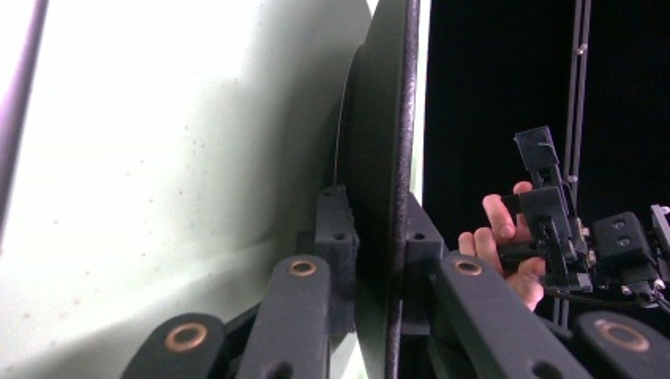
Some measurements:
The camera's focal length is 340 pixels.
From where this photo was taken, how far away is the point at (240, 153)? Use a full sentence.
The camera depth at the point at (240, 153) is 9.3 cm.
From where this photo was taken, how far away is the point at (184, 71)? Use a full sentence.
The camera depth at the point at (184, 71) is 7.2 cm.
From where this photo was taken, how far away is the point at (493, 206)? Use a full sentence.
The camera depth at the point at (493, 206) is 30.7 cm.
